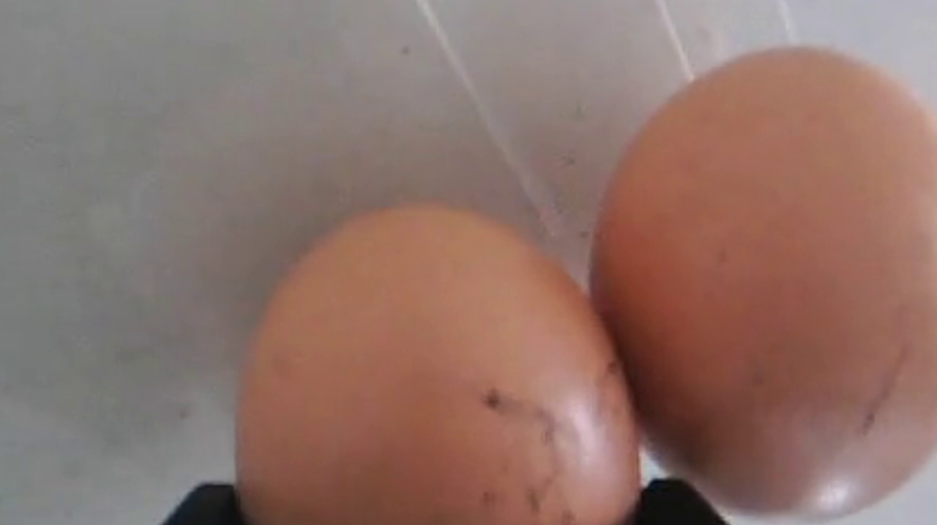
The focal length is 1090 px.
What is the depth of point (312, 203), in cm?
12.6
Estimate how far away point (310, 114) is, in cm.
12.1
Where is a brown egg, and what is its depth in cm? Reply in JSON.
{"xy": [791, 259], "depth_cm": 10.7}
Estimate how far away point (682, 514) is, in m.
0.108
